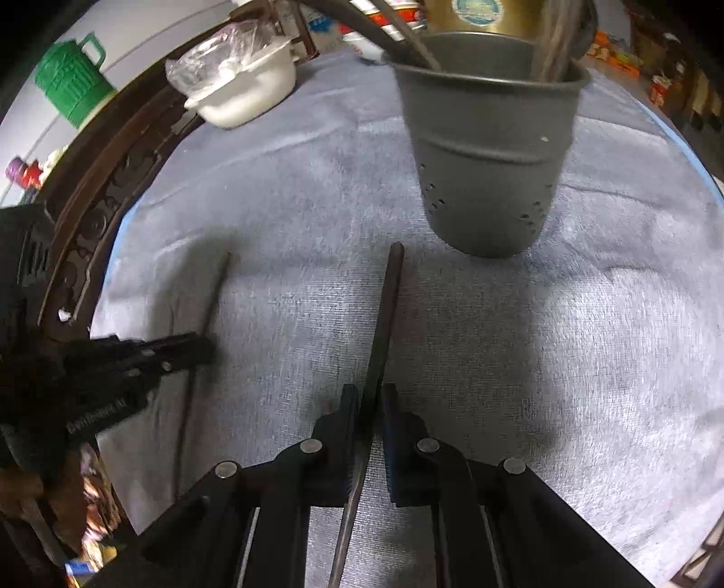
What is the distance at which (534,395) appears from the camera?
109 millimetres

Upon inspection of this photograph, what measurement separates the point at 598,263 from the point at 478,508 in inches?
5.70

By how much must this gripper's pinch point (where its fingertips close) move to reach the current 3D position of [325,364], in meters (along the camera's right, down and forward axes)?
(-0.022, -0.013, 0.014)

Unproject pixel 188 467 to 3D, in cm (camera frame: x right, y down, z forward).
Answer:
(-12.3, 10.3, 14.5)

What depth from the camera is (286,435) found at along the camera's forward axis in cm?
13.5

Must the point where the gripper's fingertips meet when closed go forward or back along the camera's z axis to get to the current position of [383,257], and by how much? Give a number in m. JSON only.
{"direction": "forward", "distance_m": 0.025}

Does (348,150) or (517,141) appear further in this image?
(348,150)

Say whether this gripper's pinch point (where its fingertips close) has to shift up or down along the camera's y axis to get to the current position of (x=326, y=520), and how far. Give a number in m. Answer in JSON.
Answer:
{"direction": "down", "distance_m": 0.067}

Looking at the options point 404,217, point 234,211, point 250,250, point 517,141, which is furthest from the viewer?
point 234,211

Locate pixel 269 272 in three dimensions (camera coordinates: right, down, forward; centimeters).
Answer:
(-6.4, -3.1, 17.5)

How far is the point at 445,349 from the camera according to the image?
12.8 cm

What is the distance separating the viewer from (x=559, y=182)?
0.14 metres

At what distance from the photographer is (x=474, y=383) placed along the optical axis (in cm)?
11.9

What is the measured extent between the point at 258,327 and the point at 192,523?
12.8 cm

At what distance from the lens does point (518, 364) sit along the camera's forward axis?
0.12 meters

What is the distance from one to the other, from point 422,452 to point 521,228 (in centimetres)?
10.5

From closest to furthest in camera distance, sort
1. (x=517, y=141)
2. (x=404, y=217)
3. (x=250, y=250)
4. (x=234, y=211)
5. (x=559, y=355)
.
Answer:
1. (x=517, y=141)
2. (x=559, y=355)
3. (x=404, y=217)
4. (x=250, y=250)
5. (x=234, y=211)

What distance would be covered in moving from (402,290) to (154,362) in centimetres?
12.9

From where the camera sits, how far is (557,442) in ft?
0.32

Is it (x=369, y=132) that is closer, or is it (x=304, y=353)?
(x=304, y=353)

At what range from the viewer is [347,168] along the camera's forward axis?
0.19m

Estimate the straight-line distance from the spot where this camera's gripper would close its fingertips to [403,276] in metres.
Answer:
0.07

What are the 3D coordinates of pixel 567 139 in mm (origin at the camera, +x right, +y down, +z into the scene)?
(74, -66, 66)

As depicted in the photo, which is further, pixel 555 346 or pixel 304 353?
pixel 304 353

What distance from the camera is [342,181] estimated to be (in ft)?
0.61

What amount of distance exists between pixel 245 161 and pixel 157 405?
254 millimetres

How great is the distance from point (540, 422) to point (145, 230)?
449 mm
